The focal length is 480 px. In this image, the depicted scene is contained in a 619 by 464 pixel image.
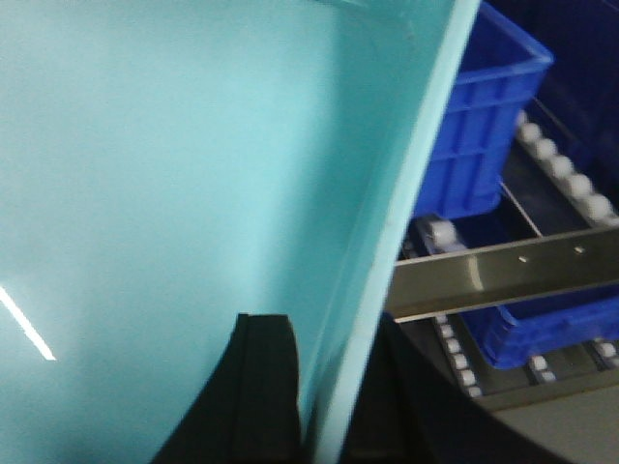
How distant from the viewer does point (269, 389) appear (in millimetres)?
85

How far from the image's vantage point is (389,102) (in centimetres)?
17.7

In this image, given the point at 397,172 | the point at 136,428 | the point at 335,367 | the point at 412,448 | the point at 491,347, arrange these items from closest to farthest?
the point at 412,448, the point at 335,367, the point at 397,172, the point at 136,428, the point at 491,347

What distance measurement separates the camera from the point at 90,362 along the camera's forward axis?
17.2 centimetres

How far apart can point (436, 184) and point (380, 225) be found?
382mm

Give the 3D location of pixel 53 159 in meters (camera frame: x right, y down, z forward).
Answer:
(-0.098, -0.022, 0.184)

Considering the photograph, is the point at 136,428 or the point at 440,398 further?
the point at 136,428

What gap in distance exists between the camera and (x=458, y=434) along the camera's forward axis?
0.067m

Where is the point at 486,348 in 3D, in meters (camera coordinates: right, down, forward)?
(0.327, 0.244, 0.891)

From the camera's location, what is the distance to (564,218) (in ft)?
1.633

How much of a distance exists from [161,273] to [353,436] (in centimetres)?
12.1

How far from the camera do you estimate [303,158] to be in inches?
7.15

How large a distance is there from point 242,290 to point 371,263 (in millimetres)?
79

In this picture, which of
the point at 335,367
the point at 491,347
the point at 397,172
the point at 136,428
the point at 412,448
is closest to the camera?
the point at 412,448

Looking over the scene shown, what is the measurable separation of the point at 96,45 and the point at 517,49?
378 millimetres

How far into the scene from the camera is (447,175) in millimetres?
473

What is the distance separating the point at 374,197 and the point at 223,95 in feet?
0.241

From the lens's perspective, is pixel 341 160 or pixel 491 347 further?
pixel 491 347

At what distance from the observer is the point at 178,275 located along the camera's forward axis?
178mm

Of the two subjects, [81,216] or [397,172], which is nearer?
[397,172]

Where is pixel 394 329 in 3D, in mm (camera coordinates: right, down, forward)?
(18, 23, 100)

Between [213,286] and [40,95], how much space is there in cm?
9.9

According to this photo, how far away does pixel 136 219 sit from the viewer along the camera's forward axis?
183 millimetres
